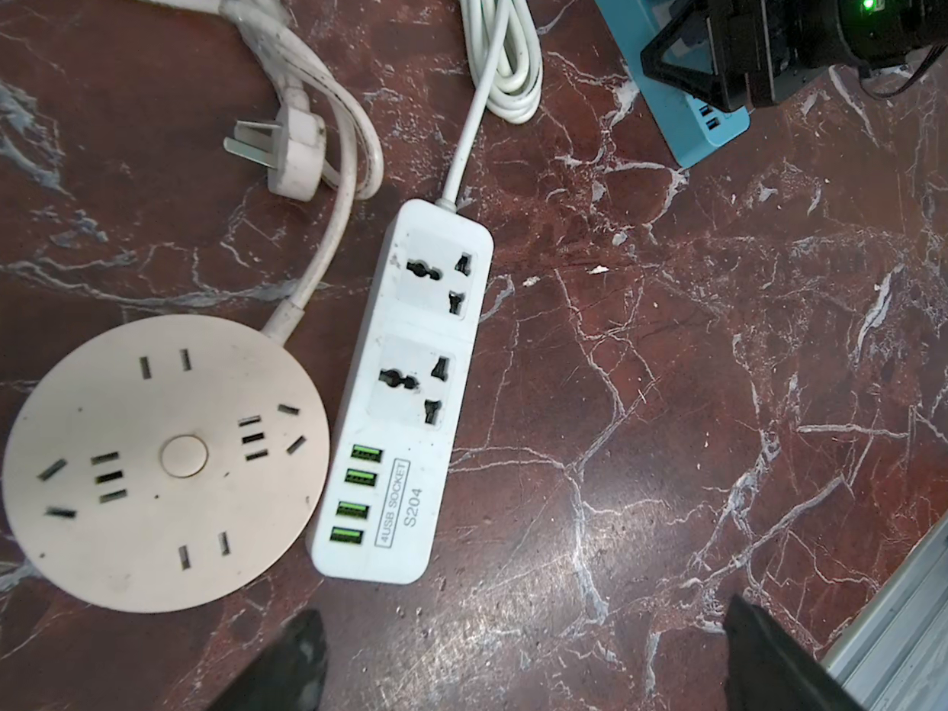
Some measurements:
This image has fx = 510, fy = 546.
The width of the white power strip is 0.050 m.
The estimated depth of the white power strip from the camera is 0.236 m.
